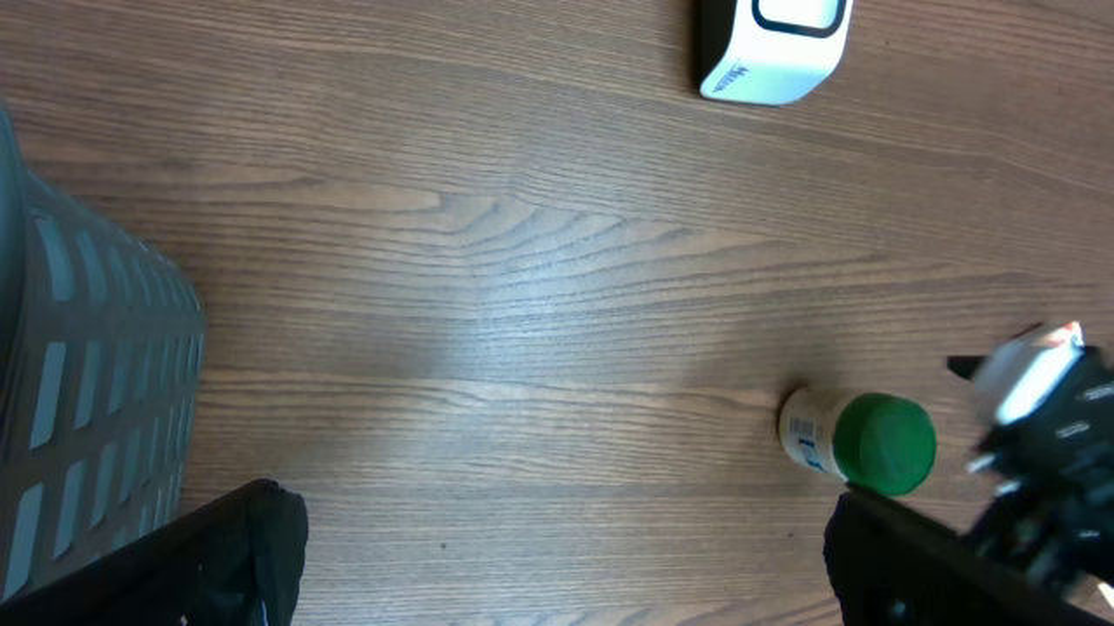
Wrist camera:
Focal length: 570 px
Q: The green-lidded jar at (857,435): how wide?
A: about 2 inches
